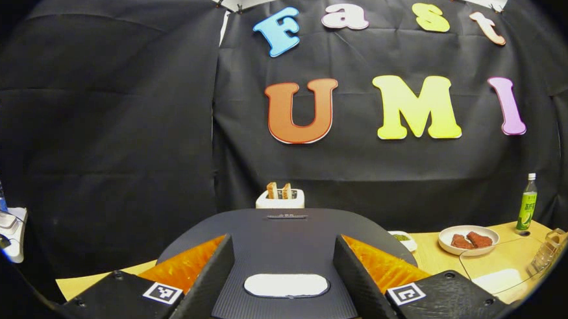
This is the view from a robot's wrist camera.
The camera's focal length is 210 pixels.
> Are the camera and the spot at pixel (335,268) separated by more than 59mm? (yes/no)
yes
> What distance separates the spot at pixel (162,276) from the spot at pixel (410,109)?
Around 817mm.
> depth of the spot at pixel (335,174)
Depth: 734mm.
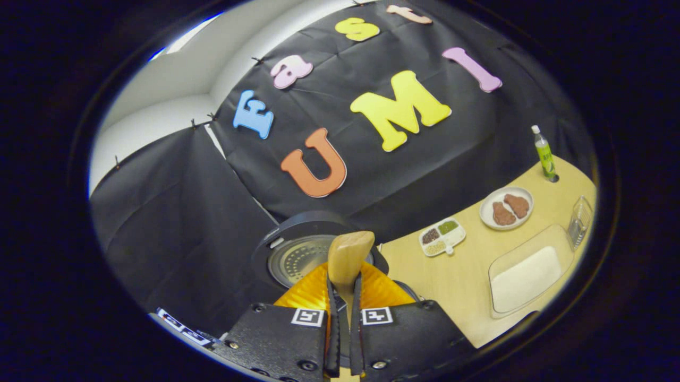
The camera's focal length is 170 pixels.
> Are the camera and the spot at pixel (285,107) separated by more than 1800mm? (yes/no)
no
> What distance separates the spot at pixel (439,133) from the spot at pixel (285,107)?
Around 740mm.
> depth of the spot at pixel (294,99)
Depth: 695mm.
